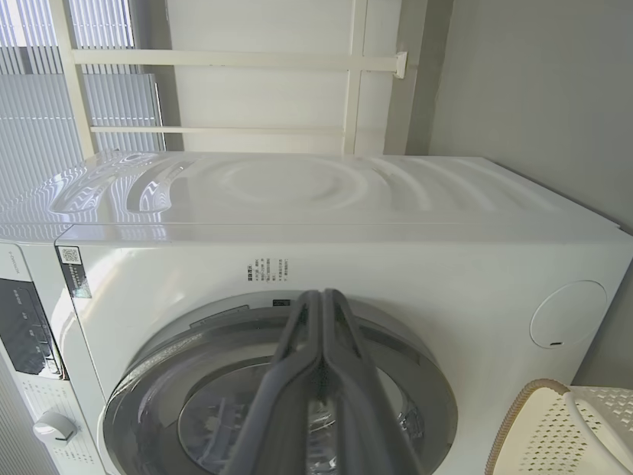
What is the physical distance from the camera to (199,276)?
0.381m

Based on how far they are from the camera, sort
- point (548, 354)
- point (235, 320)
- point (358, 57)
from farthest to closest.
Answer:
1. point (358, 57)
2. point (548, 354)
3. point (235, 320)

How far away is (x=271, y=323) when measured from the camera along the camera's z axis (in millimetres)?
371

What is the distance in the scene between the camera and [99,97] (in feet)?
3.297

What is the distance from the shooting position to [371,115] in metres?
1.094

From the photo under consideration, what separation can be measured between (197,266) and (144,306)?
7.3cm

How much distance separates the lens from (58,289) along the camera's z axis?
37.1cm

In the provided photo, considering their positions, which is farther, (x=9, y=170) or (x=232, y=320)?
(x=9, y=170)

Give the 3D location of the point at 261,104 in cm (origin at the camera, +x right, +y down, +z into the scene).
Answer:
(-15.4, -37.0, 103.5)

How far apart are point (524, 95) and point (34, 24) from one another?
3.979ft

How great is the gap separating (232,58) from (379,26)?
0.393 meters

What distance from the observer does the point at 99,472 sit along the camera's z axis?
47.5cm

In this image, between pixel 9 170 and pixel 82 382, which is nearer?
pixel 82 382

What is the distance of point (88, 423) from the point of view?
44.0cm

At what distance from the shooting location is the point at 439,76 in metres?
0.945

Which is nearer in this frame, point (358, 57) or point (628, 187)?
point (628, 187)

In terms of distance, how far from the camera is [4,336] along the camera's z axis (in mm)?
394

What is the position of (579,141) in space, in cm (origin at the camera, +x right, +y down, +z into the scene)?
(38.2, -14.0, 54.6)

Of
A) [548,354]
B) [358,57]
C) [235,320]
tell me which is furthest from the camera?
[358,57]

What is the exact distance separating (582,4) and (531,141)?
20.7 cm

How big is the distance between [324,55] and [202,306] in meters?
0.816

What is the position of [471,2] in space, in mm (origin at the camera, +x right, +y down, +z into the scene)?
(343, -522, 825)

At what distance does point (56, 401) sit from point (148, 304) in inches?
7.45
